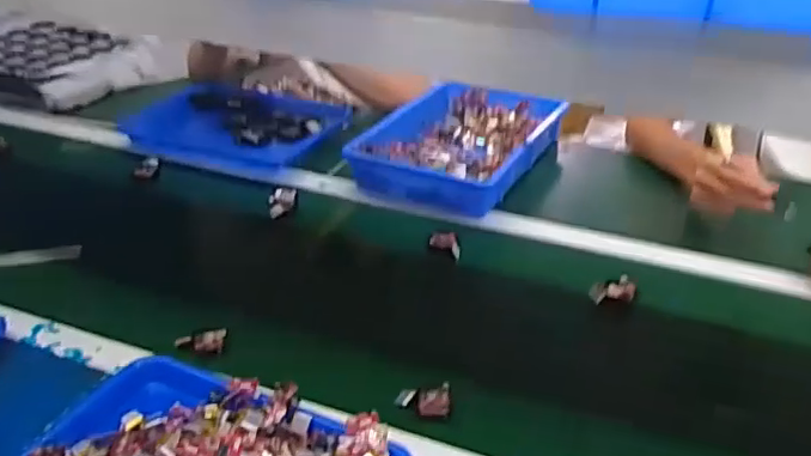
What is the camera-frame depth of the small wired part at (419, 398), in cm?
73.6
